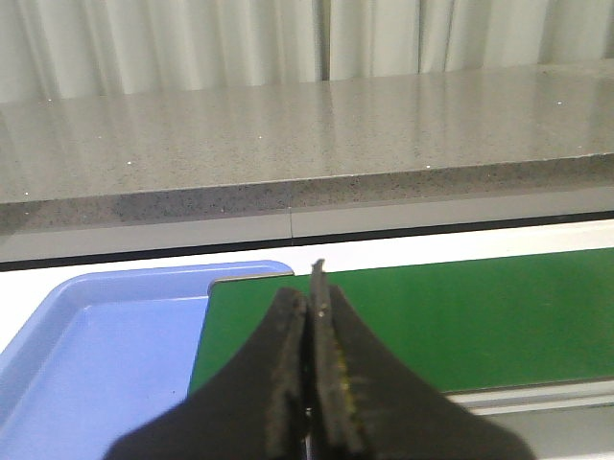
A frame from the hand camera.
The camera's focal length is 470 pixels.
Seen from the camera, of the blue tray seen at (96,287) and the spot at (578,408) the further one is the blue tray seen at (96,287).
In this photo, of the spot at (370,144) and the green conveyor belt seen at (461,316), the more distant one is the spot at (370,144).
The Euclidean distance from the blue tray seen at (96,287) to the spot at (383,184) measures 13.8 inches.
